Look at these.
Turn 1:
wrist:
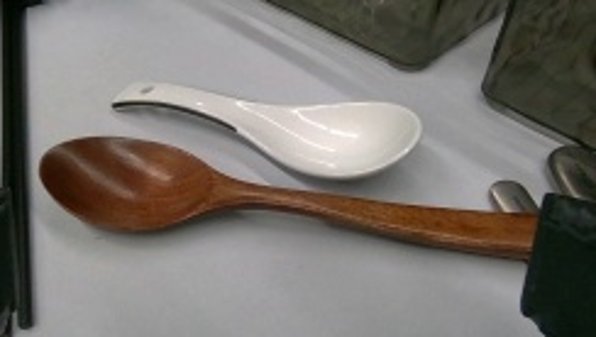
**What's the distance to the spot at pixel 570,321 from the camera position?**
From where the picture was taken, the spot at pixel 570,321 is about 0.085 metres away.

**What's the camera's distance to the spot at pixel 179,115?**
The depth of the spot at pixel 179,115 is 0.229 metres.

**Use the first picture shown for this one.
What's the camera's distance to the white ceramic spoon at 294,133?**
The white ceramic spoon at 294,133 has a depth from the camera of 0.207 metres.

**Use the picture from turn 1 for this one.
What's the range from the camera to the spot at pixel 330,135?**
Relative to the camera, the spot at pixel 330,135 sits at a depth of 0.204 metres.

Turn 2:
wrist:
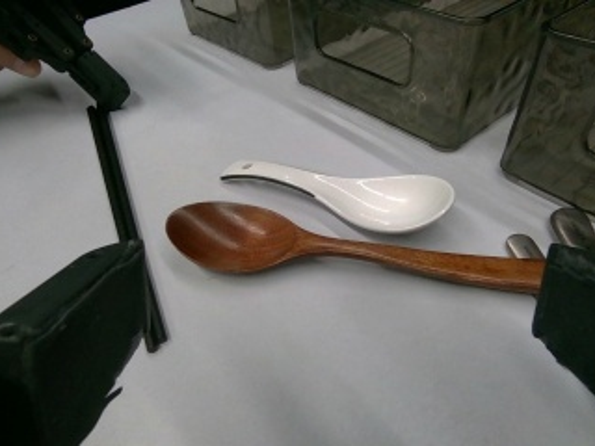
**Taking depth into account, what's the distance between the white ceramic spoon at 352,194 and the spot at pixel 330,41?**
The distance separating the white ceramic spoon at 352,194 and the spot at pixel 330,41 is roughly 0.136 metres.

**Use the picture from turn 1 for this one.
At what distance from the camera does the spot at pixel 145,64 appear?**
The spot at pixel 145,64 sits 0.258 metres from the camera.

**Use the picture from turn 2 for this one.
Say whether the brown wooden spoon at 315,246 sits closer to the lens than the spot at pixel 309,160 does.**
yes

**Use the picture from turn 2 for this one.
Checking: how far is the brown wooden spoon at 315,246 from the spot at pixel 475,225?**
The estimated distance from the spot at pixel 475,225 to the brown wooden spoon at 315,246 is 0.082 metres.

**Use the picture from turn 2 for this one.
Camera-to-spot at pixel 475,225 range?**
The distance from the camera to the spot at pixel 475,225 is 0.200 metres.

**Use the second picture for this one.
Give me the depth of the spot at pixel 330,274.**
Looking through the camera, the spot at pixel 330,274 is about 0.190 metres away.

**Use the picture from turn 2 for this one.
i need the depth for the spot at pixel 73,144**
The spot at pixel 73,144 sits 0.298 metres from the camera.

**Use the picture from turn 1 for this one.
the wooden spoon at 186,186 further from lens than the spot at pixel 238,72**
no

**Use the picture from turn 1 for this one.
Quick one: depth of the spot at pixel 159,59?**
Looking through the camera, the spot at pixel 159,59 is about 0.261 metres away.

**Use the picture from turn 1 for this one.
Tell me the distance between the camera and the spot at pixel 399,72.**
The z-distance from the camera to the spot at pixel 399,72 is 0.251 metres.

